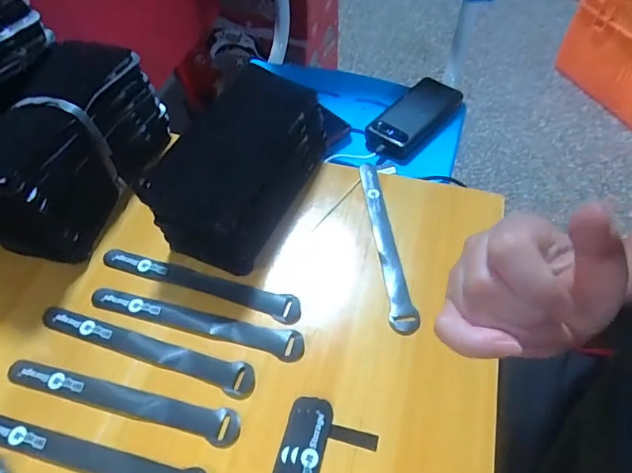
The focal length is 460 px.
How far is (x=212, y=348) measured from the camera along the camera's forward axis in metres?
0.402

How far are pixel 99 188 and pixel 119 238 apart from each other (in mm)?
57

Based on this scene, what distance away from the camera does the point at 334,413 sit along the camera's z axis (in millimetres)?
366

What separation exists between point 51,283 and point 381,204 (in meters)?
0.340

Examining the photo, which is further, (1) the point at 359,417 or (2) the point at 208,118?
(2) the point at 208,118

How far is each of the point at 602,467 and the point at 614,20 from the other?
2.466 m

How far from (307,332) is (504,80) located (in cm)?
185.5

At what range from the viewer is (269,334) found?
15.97 inches

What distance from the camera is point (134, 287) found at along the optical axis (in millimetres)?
444

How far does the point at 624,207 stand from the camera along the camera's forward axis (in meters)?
1.387

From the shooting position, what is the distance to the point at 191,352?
1.318 feet

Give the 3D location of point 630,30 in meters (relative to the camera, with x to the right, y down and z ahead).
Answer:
(1.460, -0.956, 2.037)

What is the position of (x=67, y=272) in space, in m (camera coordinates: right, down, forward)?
(-0.245, 0.036, 0.459)

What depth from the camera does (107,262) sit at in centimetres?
46.6

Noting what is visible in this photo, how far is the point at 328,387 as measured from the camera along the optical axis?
0.374 meters

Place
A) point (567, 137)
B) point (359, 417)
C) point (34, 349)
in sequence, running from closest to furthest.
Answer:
point (359, 417) < point (34, 349) < point (567, 137)

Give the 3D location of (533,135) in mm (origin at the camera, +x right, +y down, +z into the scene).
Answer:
(762, -353, 1560)

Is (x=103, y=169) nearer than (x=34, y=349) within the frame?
No

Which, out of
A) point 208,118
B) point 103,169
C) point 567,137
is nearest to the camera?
point 103,169

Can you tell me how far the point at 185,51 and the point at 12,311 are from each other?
2.939ft

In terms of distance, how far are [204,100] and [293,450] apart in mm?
1315

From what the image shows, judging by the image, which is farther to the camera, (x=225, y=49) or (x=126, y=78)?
(x=225, y=49)

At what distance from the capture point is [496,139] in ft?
4.843
